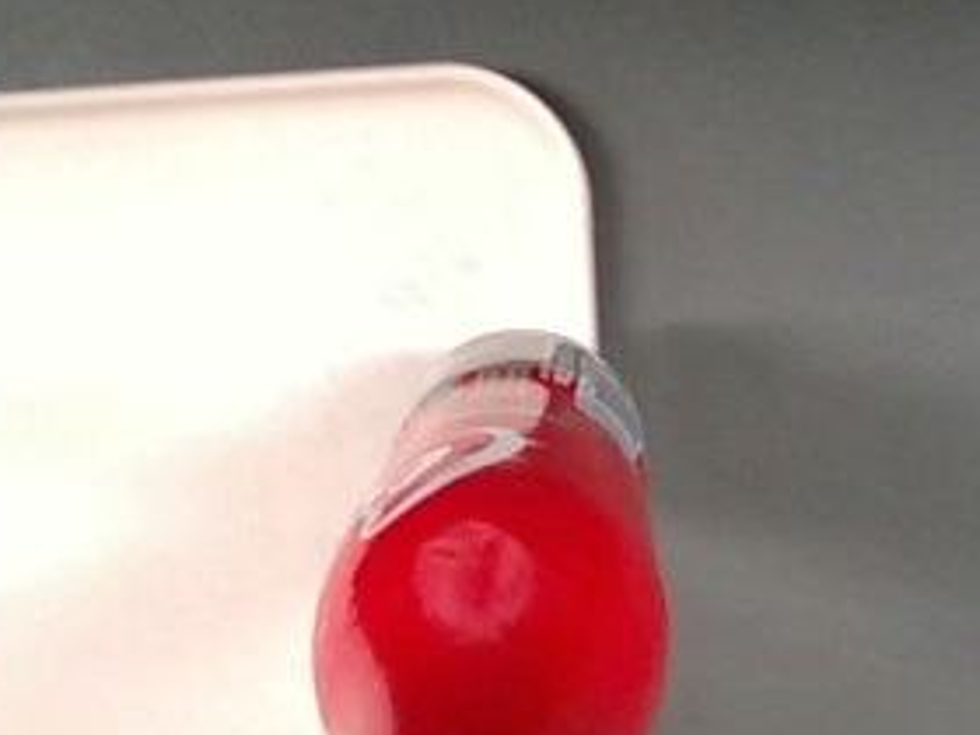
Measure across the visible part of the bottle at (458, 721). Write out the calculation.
Physical span ≈ 4.1 cm
Opposite edges: (324, 713), (645, 734)
Span in the image = √((645 - 324)² + (734 - 713)²) = 322 px
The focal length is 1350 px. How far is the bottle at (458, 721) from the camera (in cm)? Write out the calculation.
Depth = focal length · physical span / span in the image = 1350 · 4.1 / 322 = 17.2 cm
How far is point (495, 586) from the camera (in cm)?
16.6
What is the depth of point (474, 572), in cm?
16.7
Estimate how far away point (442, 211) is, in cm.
34.9
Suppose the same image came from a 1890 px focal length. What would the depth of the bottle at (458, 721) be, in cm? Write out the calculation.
Depth = focal length · physical span / span in the image = 1890 · 4.1 / 322 = 24.1 cm
